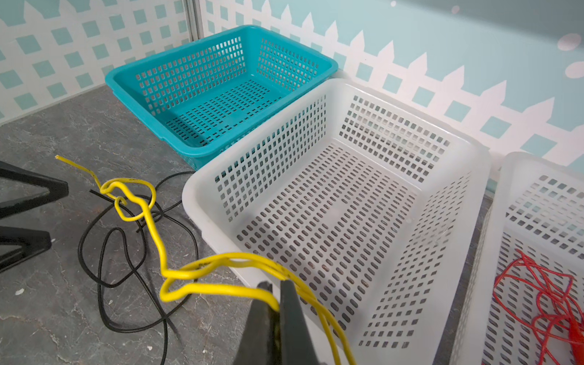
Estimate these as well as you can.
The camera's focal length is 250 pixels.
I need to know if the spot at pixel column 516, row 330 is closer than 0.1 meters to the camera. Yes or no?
no
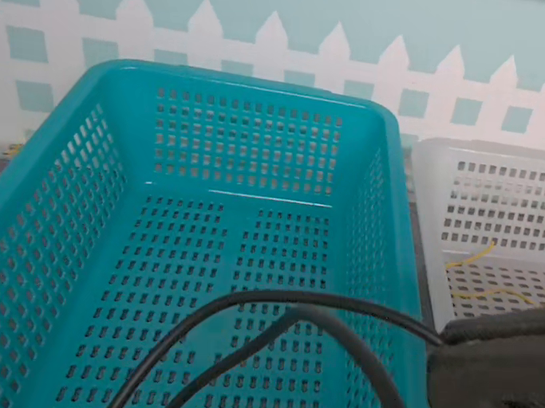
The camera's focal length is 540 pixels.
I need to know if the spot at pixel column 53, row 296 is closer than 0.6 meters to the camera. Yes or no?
yes
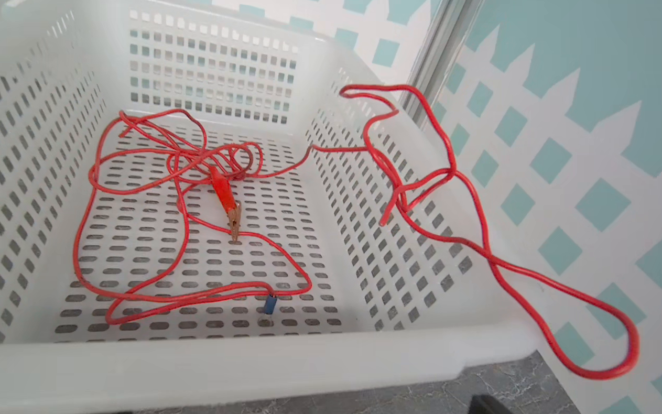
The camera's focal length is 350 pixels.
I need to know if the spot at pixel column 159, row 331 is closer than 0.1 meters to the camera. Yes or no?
no
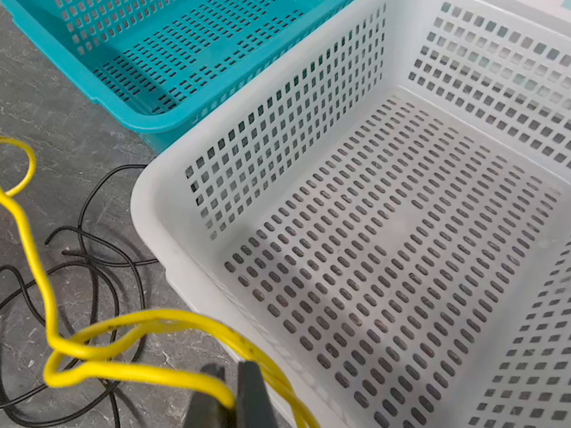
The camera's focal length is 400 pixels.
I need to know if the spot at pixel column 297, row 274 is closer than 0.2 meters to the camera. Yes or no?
no
